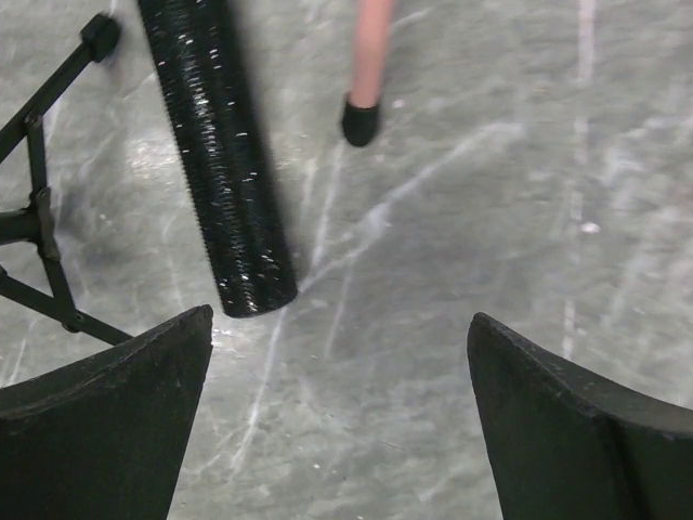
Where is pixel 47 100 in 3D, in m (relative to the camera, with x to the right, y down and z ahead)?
(-0.125, -0.067, 0.197)

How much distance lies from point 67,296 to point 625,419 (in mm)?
225

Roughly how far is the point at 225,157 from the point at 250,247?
0.04 m

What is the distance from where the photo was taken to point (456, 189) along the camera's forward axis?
25.2 centimetres

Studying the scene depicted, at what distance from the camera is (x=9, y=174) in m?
0.24

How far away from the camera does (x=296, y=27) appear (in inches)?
9.20

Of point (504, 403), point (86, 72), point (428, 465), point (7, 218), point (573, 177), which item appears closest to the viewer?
point (504, 403)

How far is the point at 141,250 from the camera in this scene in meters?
0.25

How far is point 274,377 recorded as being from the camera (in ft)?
0.86

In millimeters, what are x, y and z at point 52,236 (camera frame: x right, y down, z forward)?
(-143, -11, 230)

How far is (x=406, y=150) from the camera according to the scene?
0.25 metres

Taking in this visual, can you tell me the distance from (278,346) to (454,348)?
0.327ft

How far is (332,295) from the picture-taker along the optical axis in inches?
10.15

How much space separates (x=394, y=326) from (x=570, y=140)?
0.14m

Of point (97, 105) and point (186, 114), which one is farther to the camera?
point (97, 105)

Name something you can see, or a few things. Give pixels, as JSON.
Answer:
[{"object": "mesh-head microphone", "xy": [220, 164]}]

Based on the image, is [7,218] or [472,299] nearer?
[7,218]

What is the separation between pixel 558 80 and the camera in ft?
0.80
